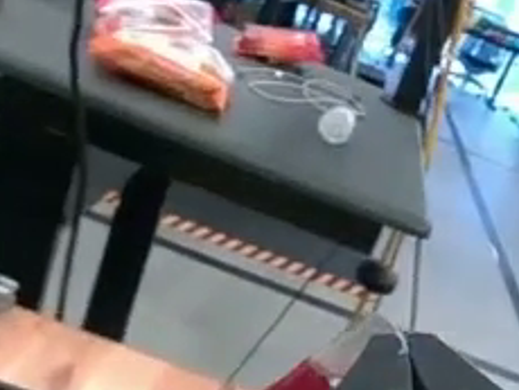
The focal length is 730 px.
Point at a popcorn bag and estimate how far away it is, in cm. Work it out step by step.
Pixel: (150, 48)
Endpoints: (99, 18), (228, 65)
Span in the image = sqrt((228 - 99)^2 + (65 - 18)^2) = 137 px
True span ≈ 14.0 cm
Distance = focal length * true span / span in the image = 730 * 14.0 / 137 = 74.6 cm
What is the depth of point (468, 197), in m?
4.618
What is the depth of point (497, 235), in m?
4.121
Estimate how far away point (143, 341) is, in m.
2.030
